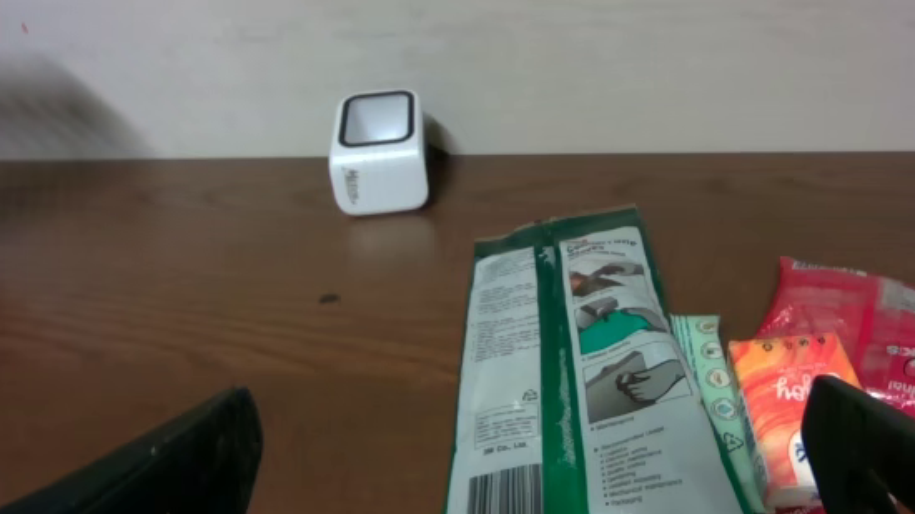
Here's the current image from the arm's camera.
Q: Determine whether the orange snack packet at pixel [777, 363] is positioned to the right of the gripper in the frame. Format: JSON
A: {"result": true}
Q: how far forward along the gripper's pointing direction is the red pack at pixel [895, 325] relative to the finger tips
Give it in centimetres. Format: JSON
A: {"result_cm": 17.4}
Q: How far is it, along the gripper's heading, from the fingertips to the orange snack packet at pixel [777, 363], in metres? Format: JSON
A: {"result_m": 0.137}
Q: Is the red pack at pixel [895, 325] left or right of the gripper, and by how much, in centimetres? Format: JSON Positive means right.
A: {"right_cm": 20.2}
